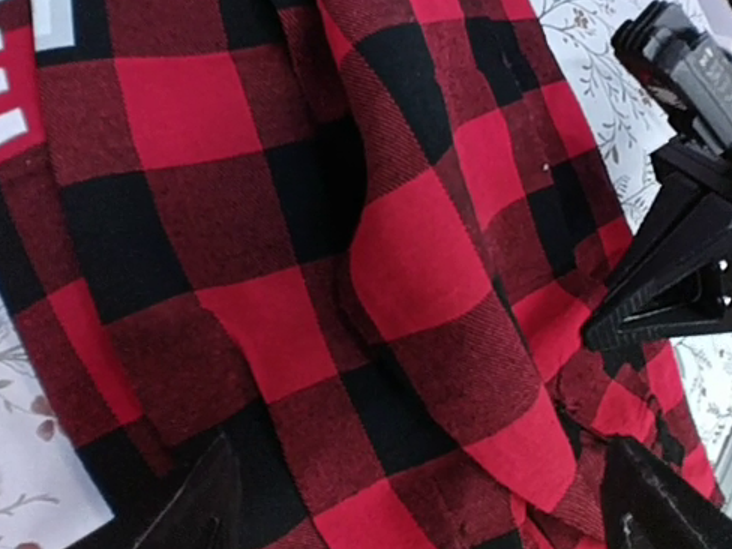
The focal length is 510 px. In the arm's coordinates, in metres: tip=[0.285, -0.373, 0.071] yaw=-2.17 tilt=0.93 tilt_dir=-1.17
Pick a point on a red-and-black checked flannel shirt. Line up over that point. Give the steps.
Red-and-black checked flannel shirt: at (299, 215)
Spot straight below the gripper: (313, 432)
Gap right in the image ≈ -0.005 m
Gap up in the image ≈ 0.064 m
Image right, in the arm's axes = (cos(yaw), sin(yaw)) = (cos(-2.17), sin(-2.17)) = (-0.564, -0.826)
Image up, in the arm's axes = (-sin(yaw), cos(yaw)) = (0.826, -0.564)
Move = gap right × image right + gap up × image up = -0.005 × (-0.564, -0.826) + 0.064 × (0.826, -0.564) = (0.056, -0.032) m
Target = tip + move = (0.285, -0.373) + (0.056, -0.032) = (0.341, -0.405) m
Length of the move = √(0.056² + (-0.032)²) = 0.064 m
Lined up already (within 0.02 m)? 0.064 ≥ 0.02, so no
